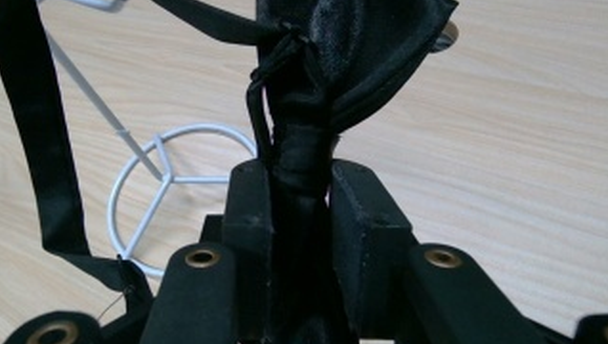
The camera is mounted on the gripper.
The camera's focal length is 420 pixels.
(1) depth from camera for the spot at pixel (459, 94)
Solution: roughly 344 millimeters
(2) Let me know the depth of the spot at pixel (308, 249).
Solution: roughly 94 millimeters
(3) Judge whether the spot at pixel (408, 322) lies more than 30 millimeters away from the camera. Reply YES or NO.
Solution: YES
